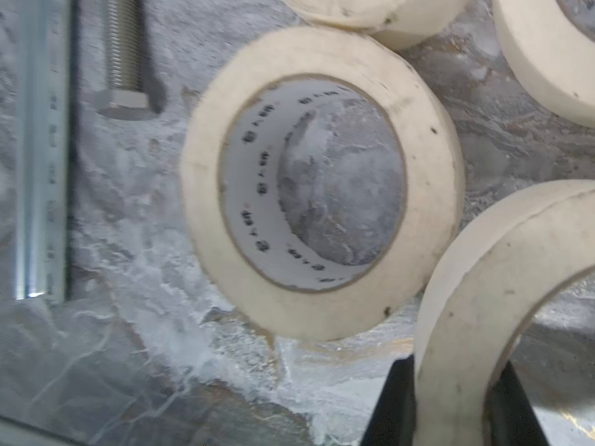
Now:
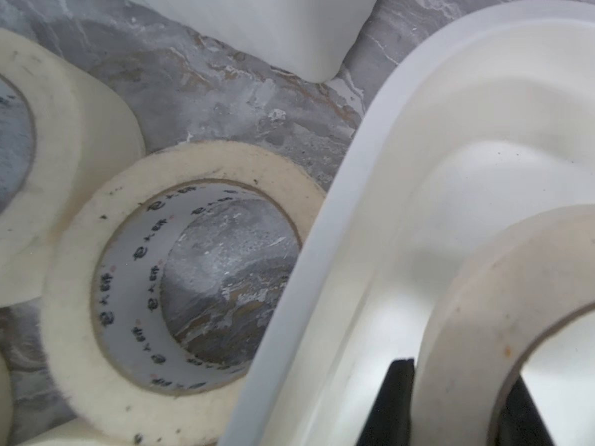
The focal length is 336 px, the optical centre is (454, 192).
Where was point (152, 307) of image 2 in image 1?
out of view
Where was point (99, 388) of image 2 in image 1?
out of view
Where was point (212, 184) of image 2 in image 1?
out of view
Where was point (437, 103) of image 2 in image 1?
out of view
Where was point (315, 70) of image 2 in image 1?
out of view
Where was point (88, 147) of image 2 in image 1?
out of view
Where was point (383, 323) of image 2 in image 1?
out of view
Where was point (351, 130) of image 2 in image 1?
out of view
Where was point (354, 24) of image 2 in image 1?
out of view
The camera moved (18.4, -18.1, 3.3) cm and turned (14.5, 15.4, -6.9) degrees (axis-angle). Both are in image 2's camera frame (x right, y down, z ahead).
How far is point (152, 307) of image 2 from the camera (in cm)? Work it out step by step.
In image 1: out of view, so can't triangulate
Depth: about 15.9 cm
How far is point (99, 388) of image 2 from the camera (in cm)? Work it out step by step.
In image 1: out of view, so can't triangulate
Depth: about 12.6 cm
